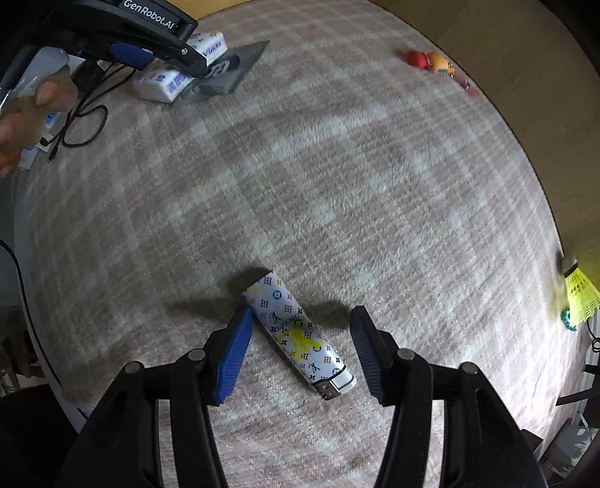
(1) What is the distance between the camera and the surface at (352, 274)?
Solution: 13.6 centimeters
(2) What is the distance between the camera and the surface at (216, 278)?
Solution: 13.2 centimeters
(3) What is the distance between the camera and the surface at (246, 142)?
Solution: 14.3 centimeters
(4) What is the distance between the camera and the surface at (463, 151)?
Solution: 15.0 centimeters
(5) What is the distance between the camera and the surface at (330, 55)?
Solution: 15.9 centimeters
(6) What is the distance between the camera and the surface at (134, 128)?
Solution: 14.4 centimeters
